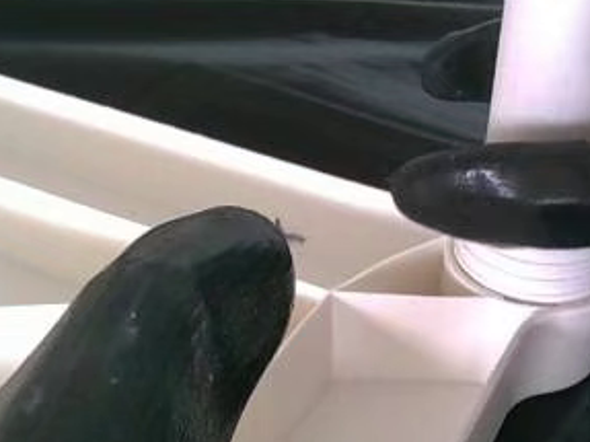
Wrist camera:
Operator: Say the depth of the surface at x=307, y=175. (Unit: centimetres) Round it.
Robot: About 26 centimetres.
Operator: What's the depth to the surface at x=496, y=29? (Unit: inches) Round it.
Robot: About 9 inches.
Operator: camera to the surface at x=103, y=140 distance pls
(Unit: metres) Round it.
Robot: About 0.29 metres.
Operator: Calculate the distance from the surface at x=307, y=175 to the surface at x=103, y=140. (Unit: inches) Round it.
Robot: About 3 inches.
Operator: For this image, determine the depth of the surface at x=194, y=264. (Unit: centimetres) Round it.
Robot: About 8 centimetres.
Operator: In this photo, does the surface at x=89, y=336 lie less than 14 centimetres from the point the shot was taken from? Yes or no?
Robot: Yes.
